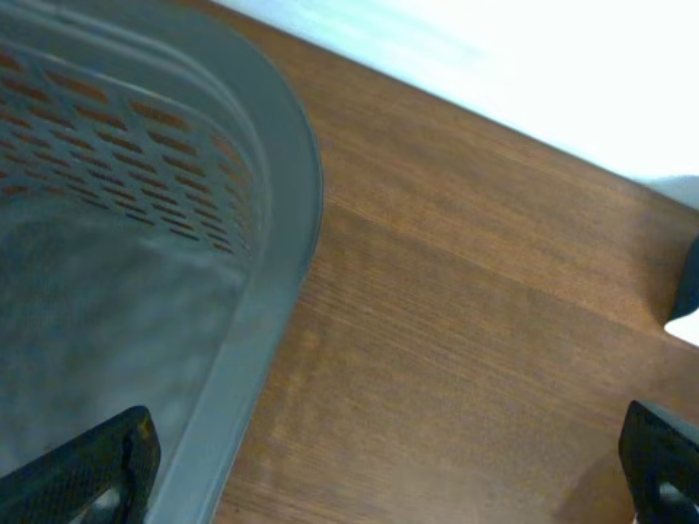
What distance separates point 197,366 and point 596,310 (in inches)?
14.51

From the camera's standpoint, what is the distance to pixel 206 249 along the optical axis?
1.341ft

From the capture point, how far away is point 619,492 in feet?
1.330

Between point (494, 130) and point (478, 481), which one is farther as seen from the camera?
point (494, 130)

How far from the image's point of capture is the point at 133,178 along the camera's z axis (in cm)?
30.5

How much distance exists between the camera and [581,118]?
1.406 ft

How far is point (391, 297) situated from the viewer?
1.429ft

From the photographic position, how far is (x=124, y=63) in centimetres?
18.8

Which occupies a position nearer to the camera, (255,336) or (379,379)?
(255,336)

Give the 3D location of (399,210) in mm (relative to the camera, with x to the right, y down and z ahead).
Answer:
(49, -50, 454)

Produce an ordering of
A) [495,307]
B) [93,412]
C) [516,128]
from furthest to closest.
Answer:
[516,128] → [495,307] → [93,412]

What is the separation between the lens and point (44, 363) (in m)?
0.391

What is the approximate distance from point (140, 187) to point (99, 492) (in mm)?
269

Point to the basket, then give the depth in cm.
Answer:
[275,173], 16.3 cm

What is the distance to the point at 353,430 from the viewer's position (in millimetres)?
409

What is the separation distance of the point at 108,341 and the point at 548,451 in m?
0.388

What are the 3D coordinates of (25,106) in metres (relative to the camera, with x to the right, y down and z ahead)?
(-0.163, -0.078, 0.253)

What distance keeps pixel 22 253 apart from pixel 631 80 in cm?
51.7
